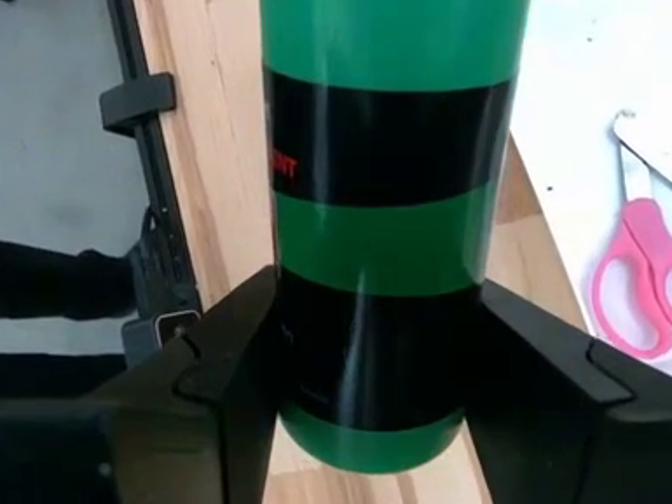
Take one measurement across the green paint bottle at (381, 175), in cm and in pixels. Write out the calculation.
True size ≈ 3.0 cm
Endpoints: (271, 175), (498, 175)
Size in pixels = 498 - 271 = 227 px
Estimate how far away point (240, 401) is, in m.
0.068
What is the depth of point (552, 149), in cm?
30.8
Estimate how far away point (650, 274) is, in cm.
28.3
